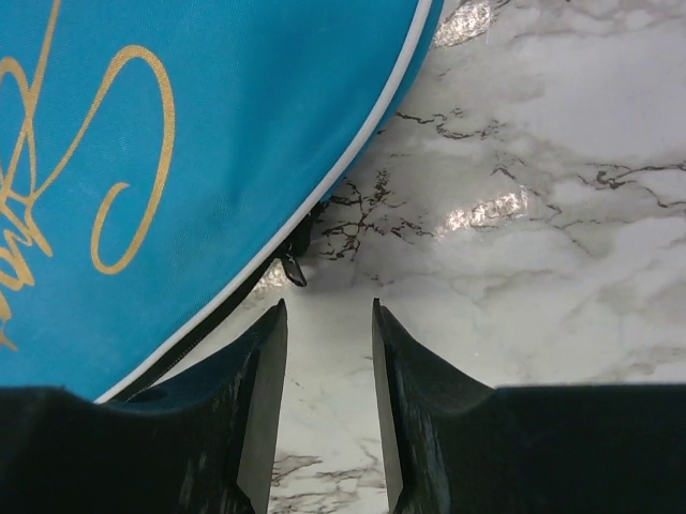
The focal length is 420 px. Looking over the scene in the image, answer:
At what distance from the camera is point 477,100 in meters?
0.129

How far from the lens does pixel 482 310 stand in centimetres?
15.9

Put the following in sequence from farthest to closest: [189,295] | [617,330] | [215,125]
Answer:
[617,330] > [189,295] > [215,125]

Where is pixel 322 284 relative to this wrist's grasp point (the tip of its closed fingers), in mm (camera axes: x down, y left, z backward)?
(-10, 3, -11)

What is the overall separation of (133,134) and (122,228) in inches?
1.14

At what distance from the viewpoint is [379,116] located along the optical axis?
113mm

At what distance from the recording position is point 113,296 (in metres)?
0.136

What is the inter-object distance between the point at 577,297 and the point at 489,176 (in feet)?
0.190

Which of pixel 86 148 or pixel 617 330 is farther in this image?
pixel 617 330

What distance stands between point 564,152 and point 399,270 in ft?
0.219

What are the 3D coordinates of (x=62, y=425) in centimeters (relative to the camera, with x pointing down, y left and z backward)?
(1.5, 2.5, -3.7)

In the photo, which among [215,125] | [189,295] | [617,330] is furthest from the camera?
[617,330]

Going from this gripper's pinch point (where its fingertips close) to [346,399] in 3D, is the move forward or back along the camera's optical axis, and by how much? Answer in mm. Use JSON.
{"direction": "forward", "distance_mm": 33}

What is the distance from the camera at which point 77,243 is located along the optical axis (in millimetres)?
131

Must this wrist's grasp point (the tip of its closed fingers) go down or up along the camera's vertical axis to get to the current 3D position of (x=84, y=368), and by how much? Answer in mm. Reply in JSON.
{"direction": "down", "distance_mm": 20}

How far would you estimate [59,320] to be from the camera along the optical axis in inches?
5.59

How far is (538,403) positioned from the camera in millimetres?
33

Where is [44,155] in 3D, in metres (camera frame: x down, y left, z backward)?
(-0.031, 0.089, -0.123)

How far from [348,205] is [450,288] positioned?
4.9cm

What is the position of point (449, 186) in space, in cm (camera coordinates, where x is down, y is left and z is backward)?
(-2.4, -3.5, -14.1)

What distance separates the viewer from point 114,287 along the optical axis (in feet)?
0.443

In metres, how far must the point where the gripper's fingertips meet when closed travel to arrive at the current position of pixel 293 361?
0.039

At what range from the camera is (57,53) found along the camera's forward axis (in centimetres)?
11.4

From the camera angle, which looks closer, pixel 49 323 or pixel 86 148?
pixel 86 148

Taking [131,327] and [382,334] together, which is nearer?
[382,334]

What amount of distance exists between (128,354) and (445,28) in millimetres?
147

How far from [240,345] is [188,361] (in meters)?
0.089
